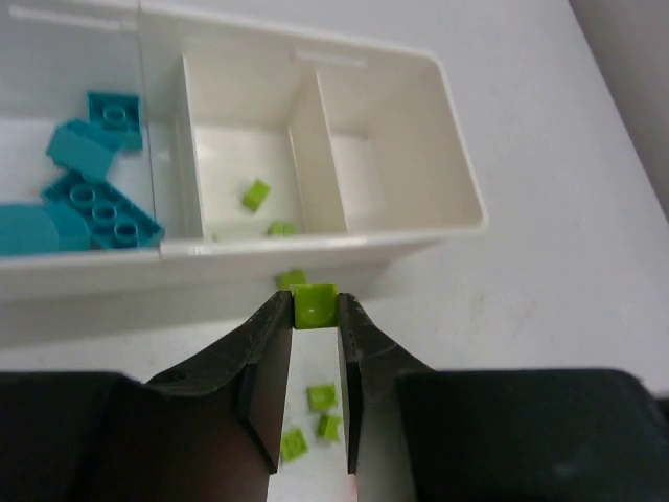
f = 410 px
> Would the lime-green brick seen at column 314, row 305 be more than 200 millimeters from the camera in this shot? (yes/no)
No
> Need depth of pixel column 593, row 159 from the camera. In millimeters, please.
About 499 millimeters
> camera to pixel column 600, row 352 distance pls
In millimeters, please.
About 404 millimeters
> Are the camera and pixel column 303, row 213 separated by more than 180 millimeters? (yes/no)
Yes
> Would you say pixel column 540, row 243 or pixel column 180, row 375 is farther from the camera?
Pixel column 540, row 243
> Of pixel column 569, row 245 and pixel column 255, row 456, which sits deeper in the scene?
Pixel column 569, row 245
